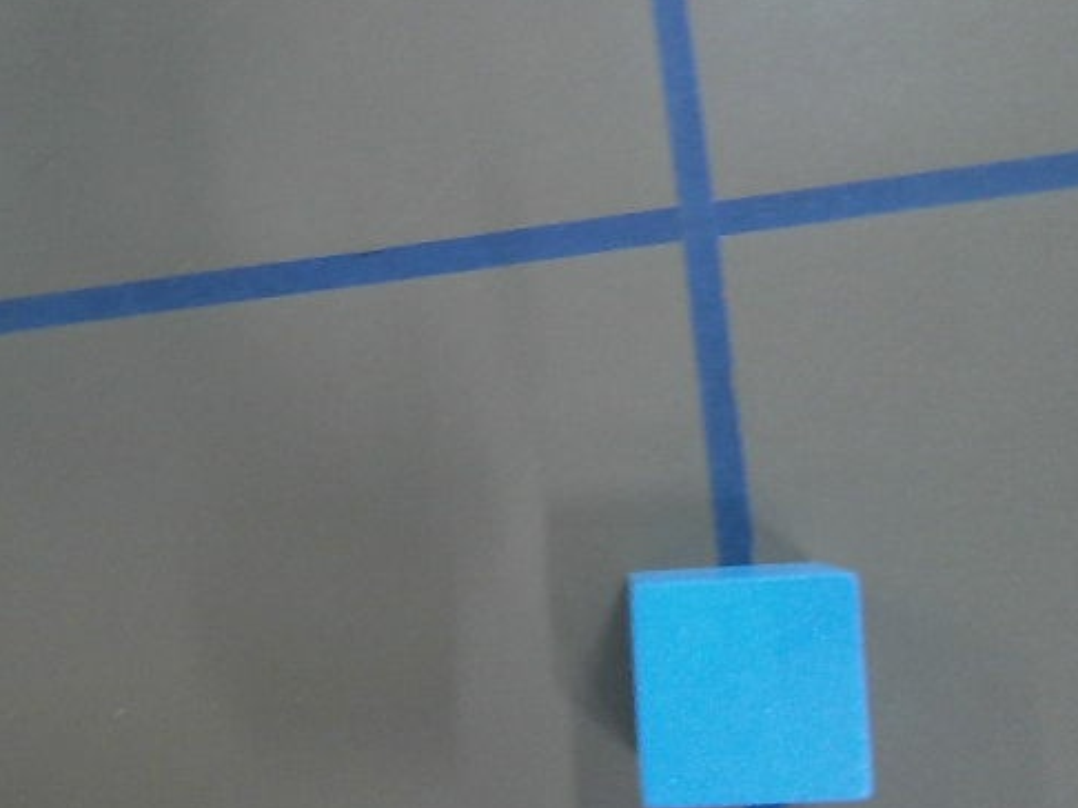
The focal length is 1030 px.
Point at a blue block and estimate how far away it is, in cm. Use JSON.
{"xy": [750, 667], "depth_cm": 22.8}
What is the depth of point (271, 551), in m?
0.279
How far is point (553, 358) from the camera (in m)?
0.278
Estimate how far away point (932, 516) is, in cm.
26.7
